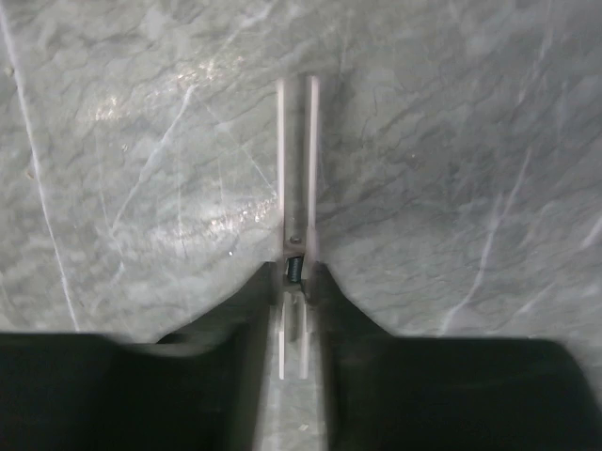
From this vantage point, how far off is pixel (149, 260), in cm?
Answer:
20.2
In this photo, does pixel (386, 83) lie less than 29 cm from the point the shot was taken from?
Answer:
Yes
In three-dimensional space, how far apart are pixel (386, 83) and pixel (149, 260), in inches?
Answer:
6.0
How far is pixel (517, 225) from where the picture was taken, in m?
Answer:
0.174
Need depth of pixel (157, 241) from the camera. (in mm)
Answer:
197
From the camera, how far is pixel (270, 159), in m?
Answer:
0.173
